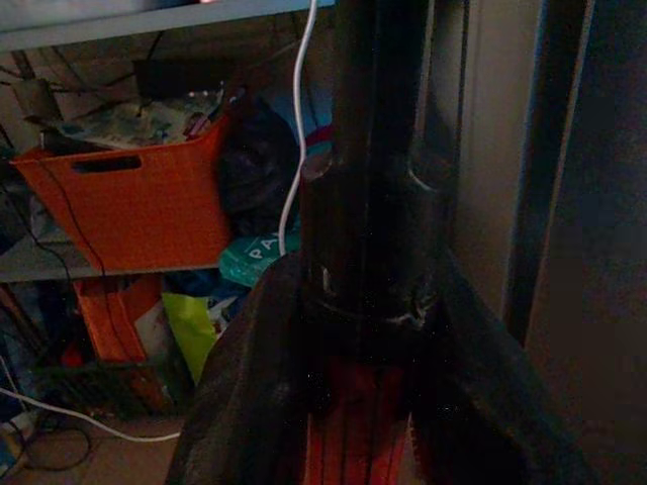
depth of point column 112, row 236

I'd say 61.4 cm.

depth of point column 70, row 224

I'd say 60.1 cm.

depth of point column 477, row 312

I'd say 6.4 cm.

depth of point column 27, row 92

I'd say 75.7 cm.

